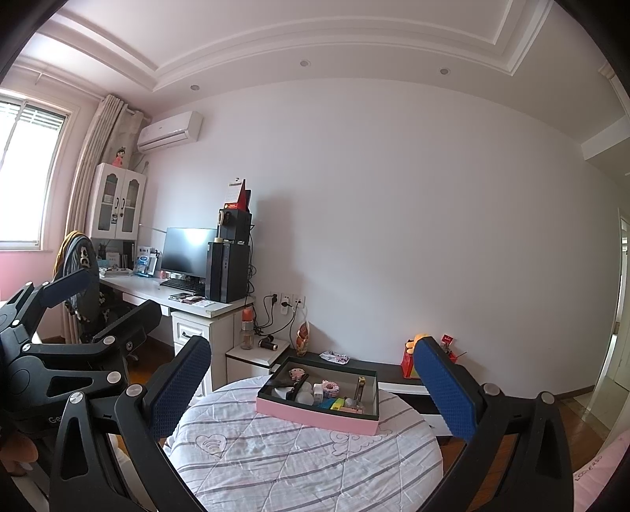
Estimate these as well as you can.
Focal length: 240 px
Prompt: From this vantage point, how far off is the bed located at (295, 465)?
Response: 1.1 feet.

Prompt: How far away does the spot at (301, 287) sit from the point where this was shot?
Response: 5.5 feet.

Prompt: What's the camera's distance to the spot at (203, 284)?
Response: 5.7 feet.

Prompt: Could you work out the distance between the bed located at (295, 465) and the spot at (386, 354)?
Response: 4.4 feet.

